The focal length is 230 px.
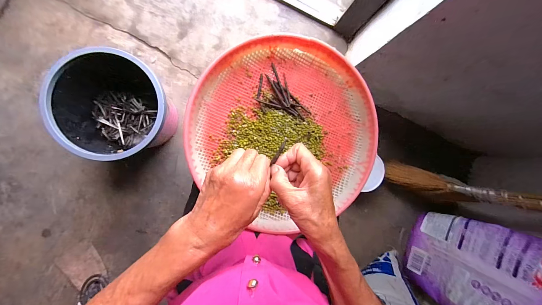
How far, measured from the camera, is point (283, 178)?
27.5 centimetres

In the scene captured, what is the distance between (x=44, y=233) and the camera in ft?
2.435

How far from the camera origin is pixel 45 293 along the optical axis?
0.739 meters

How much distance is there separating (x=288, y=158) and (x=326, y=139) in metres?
0.202

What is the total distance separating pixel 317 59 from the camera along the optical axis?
450 mm

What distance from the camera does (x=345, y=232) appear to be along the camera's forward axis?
0.954 meters

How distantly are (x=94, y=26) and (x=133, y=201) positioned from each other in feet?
1.987

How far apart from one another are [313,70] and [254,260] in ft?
1.173

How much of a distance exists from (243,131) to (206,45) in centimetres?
50.5

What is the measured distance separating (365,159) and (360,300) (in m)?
0.252

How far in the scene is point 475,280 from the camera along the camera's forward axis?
0.748 meters

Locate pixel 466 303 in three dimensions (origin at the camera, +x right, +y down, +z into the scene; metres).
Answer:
(0.634, 0.490, 0.748)

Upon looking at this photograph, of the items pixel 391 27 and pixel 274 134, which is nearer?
pixel 274 134

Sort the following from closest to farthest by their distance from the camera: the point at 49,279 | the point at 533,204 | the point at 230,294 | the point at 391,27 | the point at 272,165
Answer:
1. the point at 230,294
2. the point at 272,165
3. the point at 391,27
4. the point at 533,204
5. the point at 49,279

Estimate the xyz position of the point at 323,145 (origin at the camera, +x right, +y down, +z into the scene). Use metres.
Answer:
(0.106, -0.015, 0.469)

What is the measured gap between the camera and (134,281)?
241 millimetres

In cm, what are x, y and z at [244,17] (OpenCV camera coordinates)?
(-9.1, -46.6, 79.9)

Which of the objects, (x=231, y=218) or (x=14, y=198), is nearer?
(x=231, y=218)

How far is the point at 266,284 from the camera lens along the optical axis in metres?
0.229

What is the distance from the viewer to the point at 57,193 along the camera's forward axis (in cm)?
75.2

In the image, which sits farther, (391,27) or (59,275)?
(59,275)

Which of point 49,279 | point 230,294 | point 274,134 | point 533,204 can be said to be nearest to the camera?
point 230,294

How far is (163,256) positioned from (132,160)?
0.668 m
